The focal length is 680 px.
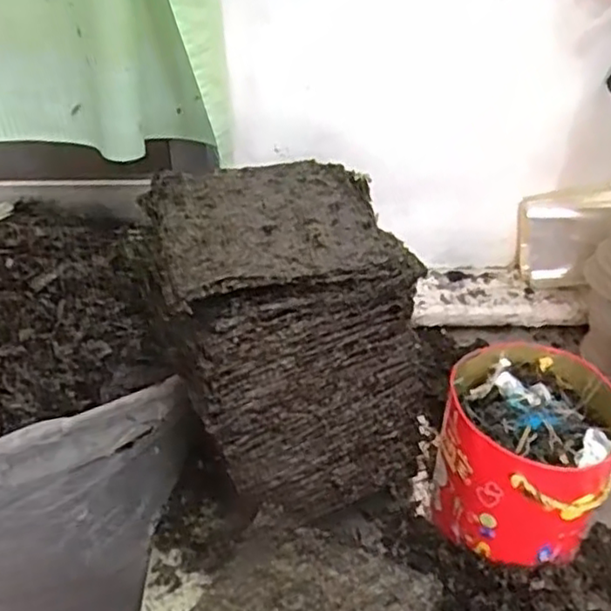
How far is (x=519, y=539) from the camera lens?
688 millimetres

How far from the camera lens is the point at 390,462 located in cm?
75.7

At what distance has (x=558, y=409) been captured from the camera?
693 millimetres

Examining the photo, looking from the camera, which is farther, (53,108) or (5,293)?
(53,108)

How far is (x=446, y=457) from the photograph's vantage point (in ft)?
2.348

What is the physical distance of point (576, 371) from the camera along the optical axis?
0.736m

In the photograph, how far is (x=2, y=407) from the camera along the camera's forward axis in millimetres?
659

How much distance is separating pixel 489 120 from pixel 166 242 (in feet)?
1.972

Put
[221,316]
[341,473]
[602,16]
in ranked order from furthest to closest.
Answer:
[602,16]
[341,473]
[221,316]

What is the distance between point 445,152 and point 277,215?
47.2cm

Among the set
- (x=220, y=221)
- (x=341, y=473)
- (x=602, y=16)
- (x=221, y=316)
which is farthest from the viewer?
(x=602, y=16)

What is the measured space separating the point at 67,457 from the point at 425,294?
0.587m

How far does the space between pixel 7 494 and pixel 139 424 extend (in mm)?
142

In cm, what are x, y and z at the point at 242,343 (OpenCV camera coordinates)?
(-5.0, 3.0, 54.4)

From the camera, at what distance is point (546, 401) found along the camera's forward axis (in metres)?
0.700

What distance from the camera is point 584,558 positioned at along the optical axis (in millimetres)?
739

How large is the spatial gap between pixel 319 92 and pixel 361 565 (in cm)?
60.1

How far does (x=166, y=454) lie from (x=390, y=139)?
21.68 inches

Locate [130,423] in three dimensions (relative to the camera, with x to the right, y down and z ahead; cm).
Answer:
(-18.3, 12.3, 71.1)

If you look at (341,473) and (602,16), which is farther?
(602,16)

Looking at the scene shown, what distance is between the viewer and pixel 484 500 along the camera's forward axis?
0.669 meters

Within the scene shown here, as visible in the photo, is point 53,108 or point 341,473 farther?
point 53,108

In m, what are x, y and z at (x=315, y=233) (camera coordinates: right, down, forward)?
(0.009, -0.065, 0.607)
